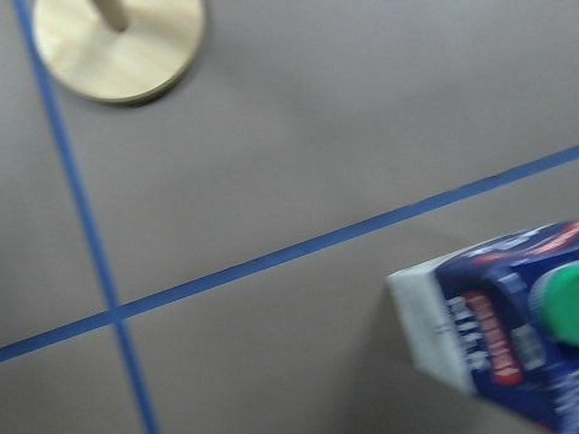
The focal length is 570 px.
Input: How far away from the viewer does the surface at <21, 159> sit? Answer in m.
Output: The depth is 0.421 metres.
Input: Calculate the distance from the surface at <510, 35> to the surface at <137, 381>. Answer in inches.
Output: 15.1 inches
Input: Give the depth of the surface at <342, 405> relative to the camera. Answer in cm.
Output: 41.2 centimetres or so.
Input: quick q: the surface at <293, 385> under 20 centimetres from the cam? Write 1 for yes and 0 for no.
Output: 0
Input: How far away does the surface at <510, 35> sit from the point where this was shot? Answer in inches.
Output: 17.5 inches, roughly.
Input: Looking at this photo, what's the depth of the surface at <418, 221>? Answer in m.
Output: 0.428 metres from the camera.
